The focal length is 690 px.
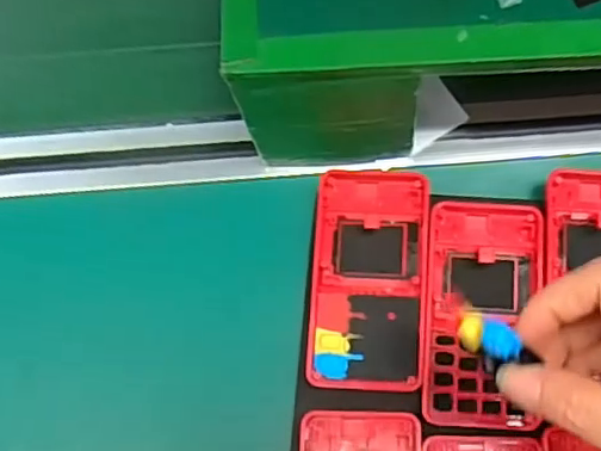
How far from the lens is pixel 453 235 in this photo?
389 mm

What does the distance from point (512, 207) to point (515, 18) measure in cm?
10.4

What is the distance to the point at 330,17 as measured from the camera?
33.9cm

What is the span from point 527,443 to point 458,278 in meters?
0.099

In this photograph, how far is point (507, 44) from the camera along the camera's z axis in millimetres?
325

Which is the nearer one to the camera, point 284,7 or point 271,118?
point 284,7

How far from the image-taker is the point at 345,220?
0.399 meters

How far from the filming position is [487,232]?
0.388m

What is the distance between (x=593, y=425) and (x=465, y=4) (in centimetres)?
20.3

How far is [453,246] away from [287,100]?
121 millimetres

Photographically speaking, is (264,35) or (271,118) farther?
(271,118)

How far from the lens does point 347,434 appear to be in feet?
1.166

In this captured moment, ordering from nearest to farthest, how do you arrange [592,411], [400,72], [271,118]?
[592,411] < [400,72] < [271,118]

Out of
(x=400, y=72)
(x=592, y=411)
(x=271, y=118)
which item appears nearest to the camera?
(x=592, y=411)

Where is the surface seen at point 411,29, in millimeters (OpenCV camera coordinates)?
(53, -91, 331)

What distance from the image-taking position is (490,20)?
0.328 meters

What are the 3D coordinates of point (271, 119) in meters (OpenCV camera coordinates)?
(-0.015, -0.056, 0.382)

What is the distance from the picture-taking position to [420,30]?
32.9 cm

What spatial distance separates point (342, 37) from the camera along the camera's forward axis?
0.335 meters

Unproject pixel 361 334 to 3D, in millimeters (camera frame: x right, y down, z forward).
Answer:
(33, 59, 368)

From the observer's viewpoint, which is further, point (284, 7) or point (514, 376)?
point (284, 7)

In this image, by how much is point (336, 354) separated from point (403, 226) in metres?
0.084

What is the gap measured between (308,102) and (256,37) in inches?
1.74
